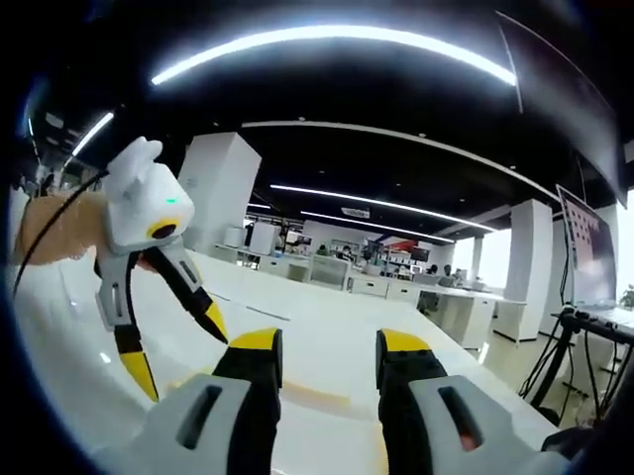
camera to the surface at (x=415, y=98) distance pls
[a] 1.03 m
[b] 1.75 m
Answer:
[b]
Could you check which is nearer to the camera, the surface at (x=191, y=352) or the surface at (x=193, y=147)?
[a] the surface at (x=191, y=352)
[b] the surface at (x=193, y=147)
Answer:
[a]
In terms of distance to the camera, which is greater: the surface at (x=485, y=155) or the surface at (x=262, y=205)?
[a] the surface at (x=262, y=205)
[b] the surface at (x=485, y=155)
Answer:
[a]
Give me the depth of the surface at (x=208, y=262).
[a] 2.06 m
[b] 0.98 m
Answer:
[b]
